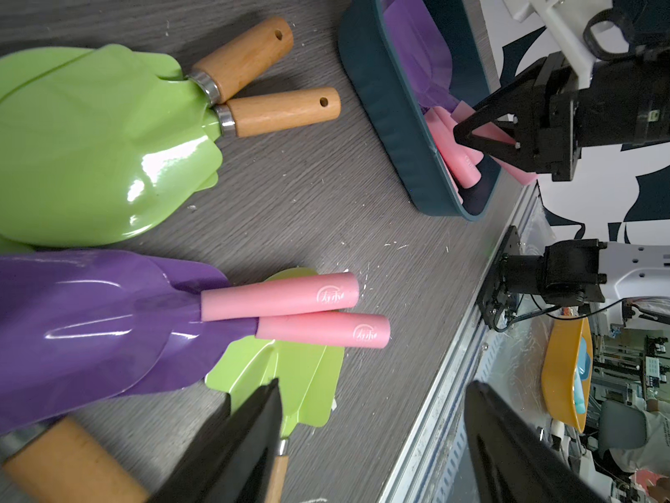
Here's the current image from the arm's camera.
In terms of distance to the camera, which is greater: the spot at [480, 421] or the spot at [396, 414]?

The spot at [396, 414].

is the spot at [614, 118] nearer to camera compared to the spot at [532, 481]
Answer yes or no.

No.

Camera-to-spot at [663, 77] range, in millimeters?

About 145 mm.

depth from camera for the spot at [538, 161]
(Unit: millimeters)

About 203 mm.

